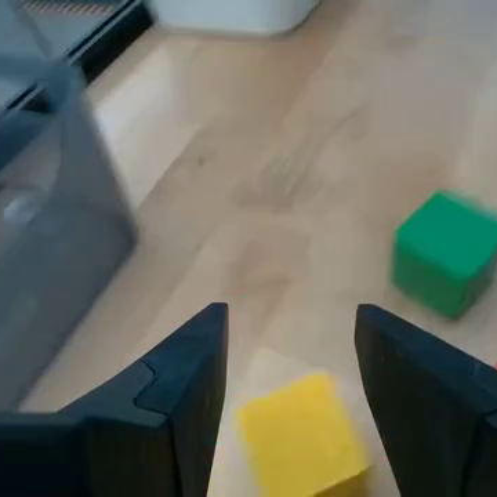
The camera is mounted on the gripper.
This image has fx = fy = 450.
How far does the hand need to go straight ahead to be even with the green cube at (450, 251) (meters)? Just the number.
0.043
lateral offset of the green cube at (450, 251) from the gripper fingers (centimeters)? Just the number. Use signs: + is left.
-5.6
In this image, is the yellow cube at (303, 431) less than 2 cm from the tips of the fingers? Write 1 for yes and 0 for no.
0
